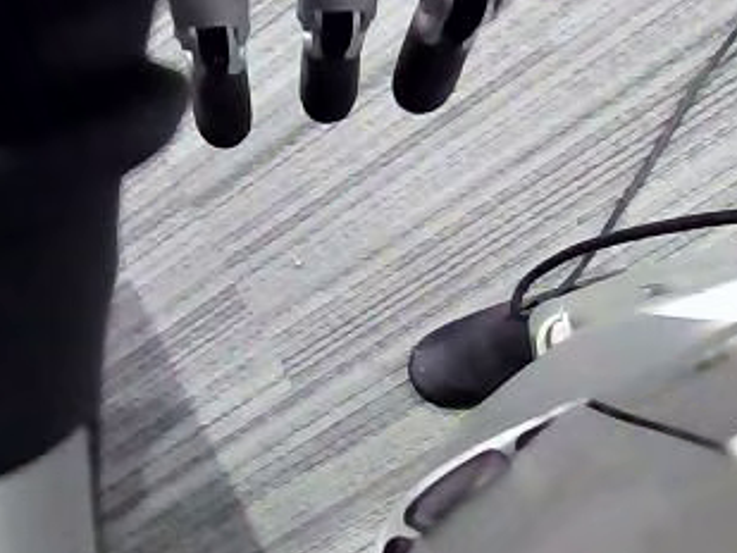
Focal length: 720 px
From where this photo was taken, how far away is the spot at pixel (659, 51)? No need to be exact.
Around 65 centimetres
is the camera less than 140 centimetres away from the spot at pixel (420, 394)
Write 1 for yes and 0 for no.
1
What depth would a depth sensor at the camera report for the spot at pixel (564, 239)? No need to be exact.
Around 64 centimetres
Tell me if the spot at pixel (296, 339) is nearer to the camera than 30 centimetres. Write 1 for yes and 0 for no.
0
